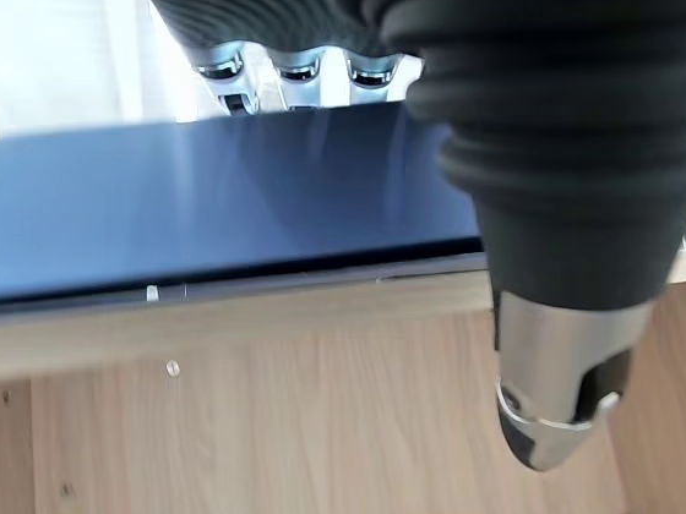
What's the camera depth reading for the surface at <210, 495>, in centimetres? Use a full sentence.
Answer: Seen from the camera, the surface at <210, 495> lies at a depth of 33.2 centimetres.
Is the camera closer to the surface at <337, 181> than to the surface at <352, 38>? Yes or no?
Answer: no
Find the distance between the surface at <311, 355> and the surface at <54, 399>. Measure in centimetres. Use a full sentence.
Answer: The vector from the surface at <311, 355> to the surface at <54, 399> has a length of 21.6 centimetres.
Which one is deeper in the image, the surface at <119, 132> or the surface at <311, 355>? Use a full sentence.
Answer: Of the surface at <311, 355> and the surface at <119, 132>, the one sitting further away is the surface at <311, 355>.
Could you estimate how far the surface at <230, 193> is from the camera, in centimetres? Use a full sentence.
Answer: From the lens, the surface at <230, 193> is about 9.8 centimetres away.
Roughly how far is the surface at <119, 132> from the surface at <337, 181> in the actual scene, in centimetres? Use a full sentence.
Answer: The Euclidean distance from the surface at <119, 132> to the surface at <337, 181> measures 5.7 centimetres.
